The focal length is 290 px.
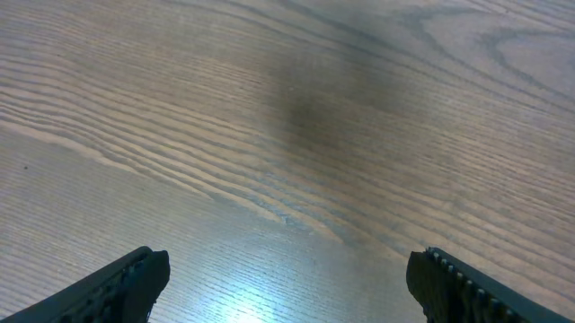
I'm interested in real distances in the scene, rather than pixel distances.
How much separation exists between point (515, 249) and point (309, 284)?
20.1 centimetres

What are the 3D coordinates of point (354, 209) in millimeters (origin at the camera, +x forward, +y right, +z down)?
(289, 64, 47)

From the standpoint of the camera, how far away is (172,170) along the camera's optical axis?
0.300 m

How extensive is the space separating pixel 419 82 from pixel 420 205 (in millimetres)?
130

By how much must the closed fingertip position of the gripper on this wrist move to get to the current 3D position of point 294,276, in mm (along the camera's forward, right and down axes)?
(184, 5, 77)

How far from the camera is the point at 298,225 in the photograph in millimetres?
287

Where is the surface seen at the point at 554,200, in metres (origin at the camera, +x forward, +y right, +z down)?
(0.285, 0.262, 0.038)

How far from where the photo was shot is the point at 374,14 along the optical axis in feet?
1.065

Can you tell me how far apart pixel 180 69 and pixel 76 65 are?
0.118 meters

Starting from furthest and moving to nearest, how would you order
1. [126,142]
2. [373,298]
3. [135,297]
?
[126,142], [373,298], [135,297]

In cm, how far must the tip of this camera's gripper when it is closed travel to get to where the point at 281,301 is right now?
20.6

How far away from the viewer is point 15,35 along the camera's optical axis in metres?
0.331

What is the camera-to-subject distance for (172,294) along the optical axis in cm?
27.9

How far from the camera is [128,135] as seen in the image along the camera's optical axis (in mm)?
307

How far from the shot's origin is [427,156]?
0.296 metres

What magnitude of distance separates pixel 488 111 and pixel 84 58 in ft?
1.455

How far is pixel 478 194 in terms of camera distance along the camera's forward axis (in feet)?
0.945

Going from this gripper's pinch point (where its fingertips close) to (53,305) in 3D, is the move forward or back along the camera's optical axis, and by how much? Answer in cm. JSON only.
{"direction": "back", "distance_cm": 3.6}

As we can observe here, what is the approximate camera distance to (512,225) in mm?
282

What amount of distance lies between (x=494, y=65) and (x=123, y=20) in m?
0.416

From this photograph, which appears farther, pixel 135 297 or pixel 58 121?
pixel 58 121

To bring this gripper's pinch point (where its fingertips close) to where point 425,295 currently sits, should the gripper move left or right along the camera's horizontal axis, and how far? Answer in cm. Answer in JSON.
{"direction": "right", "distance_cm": 4.4}

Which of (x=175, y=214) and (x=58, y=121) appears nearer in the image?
(x=175, y=214)

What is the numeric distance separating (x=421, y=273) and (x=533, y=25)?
1.205 ft

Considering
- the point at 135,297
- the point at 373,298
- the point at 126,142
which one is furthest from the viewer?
the point at 126,142

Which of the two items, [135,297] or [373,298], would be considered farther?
[373,298]

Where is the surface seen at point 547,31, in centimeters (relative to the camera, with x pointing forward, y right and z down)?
(31.6, 28.2, -14.2)
